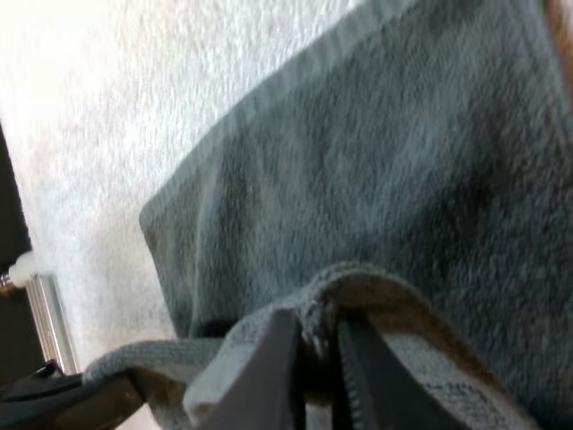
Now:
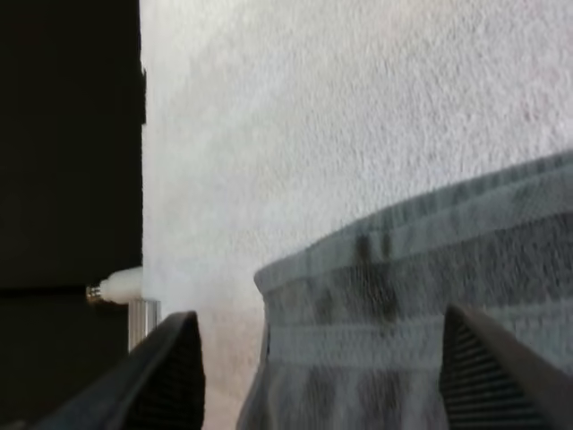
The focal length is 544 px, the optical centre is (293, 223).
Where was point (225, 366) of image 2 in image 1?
[129, 324]
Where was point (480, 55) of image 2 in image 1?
out of view
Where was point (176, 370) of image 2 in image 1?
on the gripper
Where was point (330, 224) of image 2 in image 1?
[190, 139]
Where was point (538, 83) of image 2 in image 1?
out of view
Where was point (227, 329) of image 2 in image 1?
[122, 283]
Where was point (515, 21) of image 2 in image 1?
out of view
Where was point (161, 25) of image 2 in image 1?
out of view
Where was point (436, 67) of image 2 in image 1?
out of view
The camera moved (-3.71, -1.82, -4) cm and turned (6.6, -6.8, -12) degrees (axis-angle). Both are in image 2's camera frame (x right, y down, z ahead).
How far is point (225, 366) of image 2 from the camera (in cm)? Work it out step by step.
Match in image 1: (129, 324)
Lens distortion: small
Corrected for the turn = (129, 324) rotated by (-6.6, 6.8, 12) degrees = (170, 356)
Parallax in x = 170 - 225 = -55 px
Pixels from centre = 170 - 293 = -123 px
Depth = (focal length · move right - pixels from centre · move ahead) / parallax = (544 · (-3.71) - (-123) · (-4)) / (-55) = (-2018.24 - 492) / (-55) = -2510.24 / (-55) = 45.6 cm
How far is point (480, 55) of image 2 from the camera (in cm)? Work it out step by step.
Match in image 1: out of view, so can't triangulate
Estimated depth ≈ 25.2 cm
